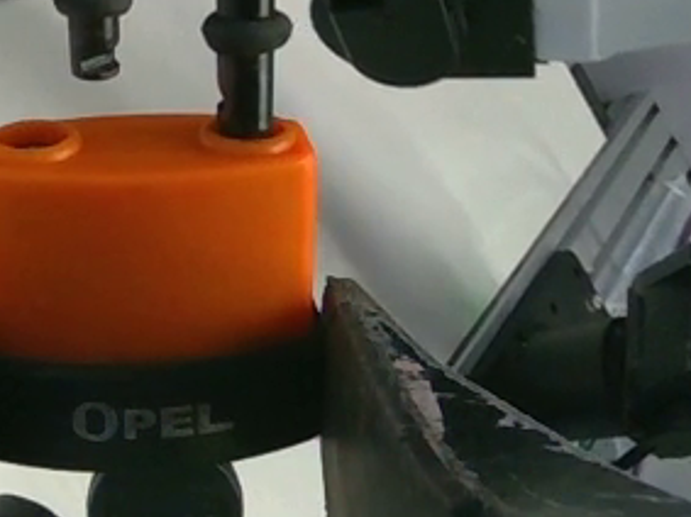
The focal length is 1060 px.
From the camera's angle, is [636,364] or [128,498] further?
[636,364]

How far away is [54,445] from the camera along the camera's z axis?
4.95 inches

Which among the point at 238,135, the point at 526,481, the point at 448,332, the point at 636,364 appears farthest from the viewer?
the point at 448,332

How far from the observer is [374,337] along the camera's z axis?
0.12 m

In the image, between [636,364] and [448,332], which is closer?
[636,364]

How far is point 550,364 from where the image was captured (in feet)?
1.93

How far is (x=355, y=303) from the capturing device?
133 millimetres

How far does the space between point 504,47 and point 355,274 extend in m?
0.25

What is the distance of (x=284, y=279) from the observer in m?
0.13

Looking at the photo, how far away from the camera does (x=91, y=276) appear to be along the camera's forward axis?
118 millimetres

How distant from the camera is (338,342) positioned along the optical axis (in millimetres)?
124

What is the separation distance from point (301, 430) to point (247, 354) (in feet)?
0.04

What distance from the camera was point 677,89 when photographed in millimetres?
832

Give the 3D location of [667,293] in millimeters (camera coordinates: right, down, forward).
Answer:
(149, 15, 536)

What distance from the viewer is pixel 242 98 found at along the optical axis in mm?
121

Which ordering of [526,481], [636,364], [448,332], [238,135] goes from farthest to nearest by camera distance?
[448,332]
[636,364]
[238,135]
[526,481]

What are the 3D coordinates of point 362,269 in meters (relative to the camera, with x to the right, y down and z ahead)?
(0.006, 0.005, 0.553)

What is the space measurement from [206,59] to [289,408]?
0.39 m

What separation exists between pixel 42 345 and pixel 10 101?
317 mm

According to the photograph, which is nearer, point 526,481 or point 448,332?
point 526,481

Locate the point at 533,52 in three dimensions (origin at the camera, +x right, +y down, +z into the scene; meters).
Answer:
(0.052, -0.059, 0.310)

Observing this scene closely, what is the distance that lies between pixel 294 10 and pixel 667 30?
0.28 meters

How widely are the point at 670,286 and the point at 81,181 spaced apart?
45.8 centimetres
